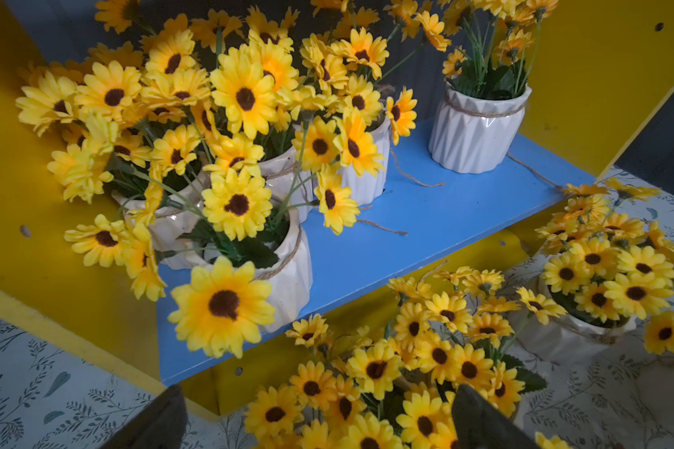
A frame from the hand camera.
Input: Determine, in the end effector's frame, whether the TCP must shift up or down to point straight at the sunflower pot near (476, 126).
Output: Go up.
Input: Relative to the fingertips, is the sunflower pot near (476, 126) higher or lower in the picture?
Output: In the picture, the sunflower pot near (476, 126) appears higher than the fingertips.
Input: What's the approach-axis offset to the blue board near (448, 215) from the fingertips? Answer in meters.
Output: The blue board near (448, 215): 0.215 m.
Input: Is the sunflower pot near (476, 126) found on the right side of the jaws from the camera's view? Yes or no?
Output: Yes.
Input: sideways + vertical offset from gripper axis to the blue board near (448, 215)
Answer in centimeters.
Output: It's 14.3 cm right and 2.1 cm down in the gripper's frame.
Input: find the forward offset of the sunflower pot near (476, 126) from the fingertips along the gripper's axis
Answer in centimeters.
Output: Roughly 25.6 cm.
